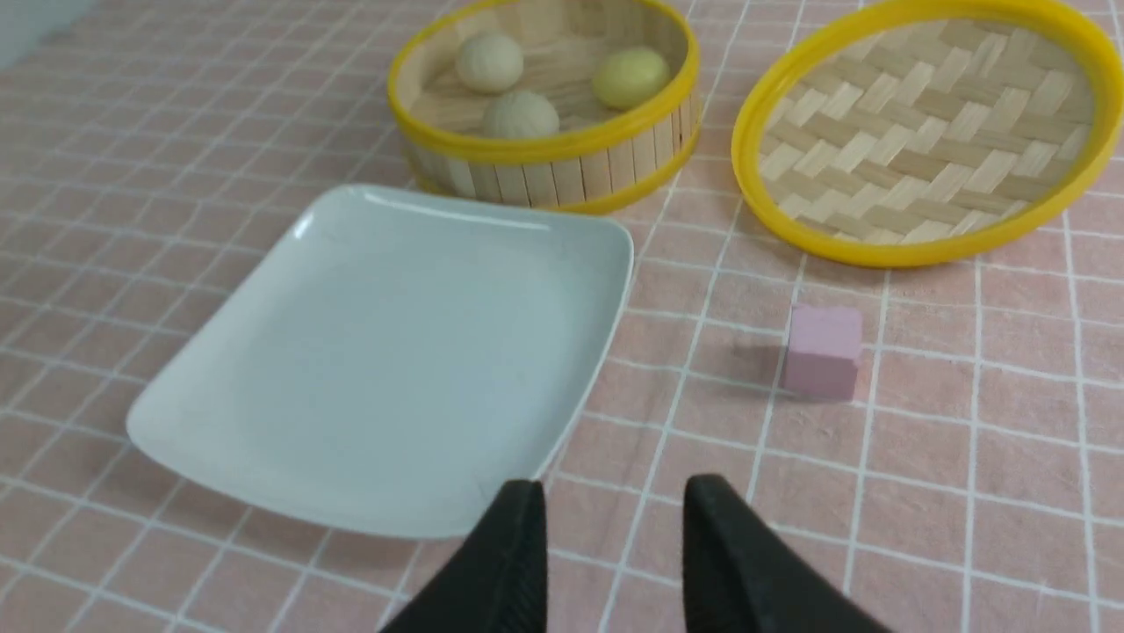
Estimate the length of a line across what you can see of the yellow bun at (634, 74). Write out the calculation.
Physical size ~ 5.4 cm
Endpoints: (594, 95), (664, 60)
Size in the image = sqrt((664 - 594)**2 + (95 - 60)**2) = 78 px
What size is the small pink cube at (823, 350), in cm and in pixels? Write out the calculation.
Physical size ~ 4.6 cm
Endpoints: (817, 396), (830, 307)
Size in the image = sqrt((830 - 817)**2 + (396 - 307)**2) = 90 px
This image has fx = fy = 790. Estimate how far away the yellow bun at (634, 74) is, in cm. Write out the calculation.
Distance from the camera = focal length * physical size / size in the image = 790 * 5.4 / 78 = 54.7 cm
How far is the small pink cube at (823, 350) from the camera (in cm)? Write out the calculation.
Distance from the camera = focal length * physical size / size in the image = 790 * 4.6 / 90 = 40.4 cm
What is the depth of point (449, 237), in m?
0.535
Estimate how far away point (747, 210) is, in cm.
52.9
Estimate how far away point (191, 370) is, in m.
0.469
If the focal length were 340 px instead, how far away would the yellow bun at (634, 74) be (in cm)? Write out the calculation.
Distance from the camera = focal length * physical size / size in the image = 340 * 5.4 / 78 = 23.5 cm
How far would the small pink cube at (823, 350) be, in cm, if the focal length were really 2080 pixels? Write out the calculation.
Distance from the camera = focal length * physical size / size in the image = 2080 * 4.6 / 90 = 106.3 cm
